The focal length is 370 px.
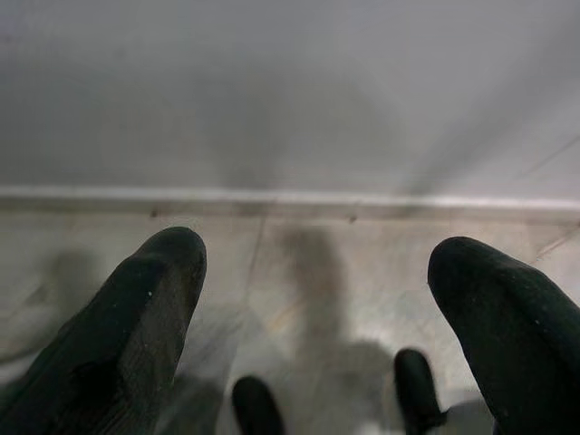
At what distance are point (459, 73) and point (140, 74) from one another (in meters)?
0.307

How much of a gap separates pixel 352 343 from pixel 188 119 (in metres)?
0.488

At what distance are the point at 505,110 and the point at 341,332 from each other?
456mm

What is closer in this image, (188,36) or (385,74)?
(188,36)

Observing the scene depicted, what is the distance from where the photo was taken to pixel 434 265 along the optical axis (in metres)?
0.100

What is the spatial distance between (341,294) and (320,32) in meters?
0.506

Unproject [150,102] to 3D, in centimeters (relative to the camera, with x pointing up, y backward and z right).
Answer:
(12.2, -39.5, -15.4)

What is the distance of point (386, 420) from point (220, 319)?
344mm

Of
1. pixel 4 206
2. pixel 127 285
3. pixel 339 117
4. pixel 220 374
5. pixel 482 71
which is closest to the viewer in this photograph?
pixel 127 285

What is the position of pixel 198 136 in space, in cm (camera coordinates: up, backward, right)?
(10.0, -46.5, -12.0)

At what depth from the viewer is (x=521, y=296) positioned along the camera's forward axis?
6.9 centimetres

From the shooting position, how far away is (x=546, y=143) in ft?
1.602

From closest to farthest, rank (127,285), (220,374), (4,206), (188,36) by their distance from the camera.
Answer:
(127,285)
(188,36)
(220,374)
(4,206)

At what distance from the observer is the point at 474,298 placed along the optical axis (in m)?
0.082

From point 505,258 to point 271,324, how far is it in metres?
0.629

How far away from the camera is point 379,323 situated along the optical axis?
0.695m

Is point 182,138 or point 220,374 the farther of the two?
point 220,374

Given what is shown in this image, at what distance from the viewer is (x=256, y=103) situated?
1.312ft

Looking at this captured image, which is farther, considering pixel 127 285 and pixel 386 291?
pixel 386 291

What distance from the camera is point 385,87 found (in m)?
0.373

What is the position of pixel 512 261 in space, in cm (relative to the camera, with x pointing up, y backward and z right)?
(-1.0, -8.0, 4.8)

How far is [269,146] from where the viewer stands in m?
0.490

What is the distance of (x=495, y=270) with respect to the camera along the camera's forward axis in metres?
0.078
